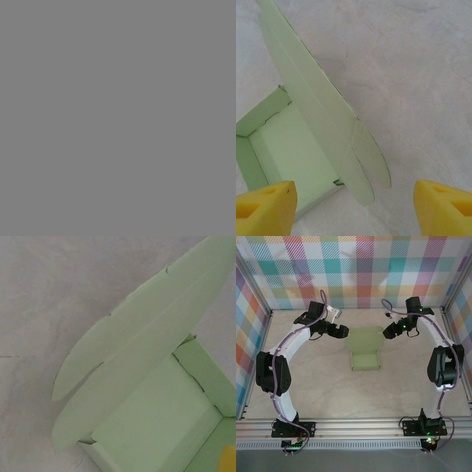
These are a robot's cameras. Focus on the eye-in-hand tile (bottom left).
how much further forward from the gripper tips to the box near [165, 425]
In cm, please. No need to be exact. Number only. 16
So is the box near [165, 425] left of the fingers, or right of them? right
